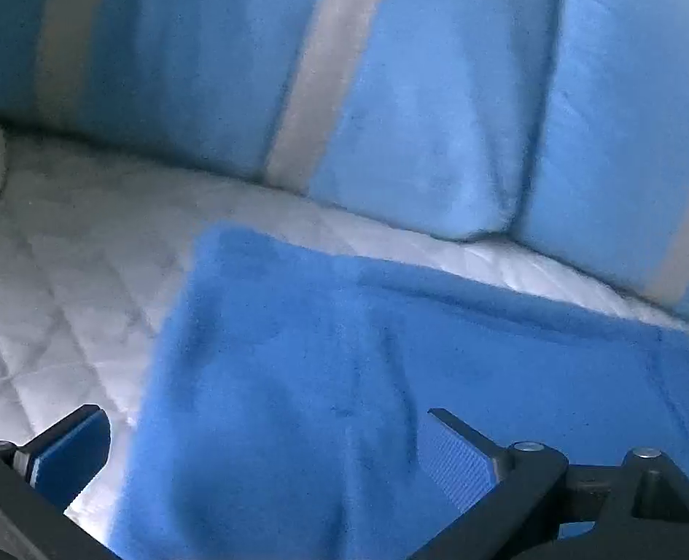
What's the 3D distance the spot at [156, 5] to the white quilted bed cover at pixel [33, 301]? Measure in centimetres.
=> 22.5
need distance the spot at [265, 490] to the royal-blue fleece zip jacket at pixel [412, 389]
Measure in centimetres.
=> 7.9
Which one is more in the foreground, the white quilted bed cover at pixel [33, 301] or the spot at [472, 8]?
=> white quilted bed cover at pixel [33, 301]
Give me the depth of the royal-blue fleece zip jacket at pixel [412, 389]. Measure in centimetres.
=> 22.3
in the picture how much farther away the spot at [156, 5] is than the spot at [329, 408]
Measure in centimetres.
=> 12.9
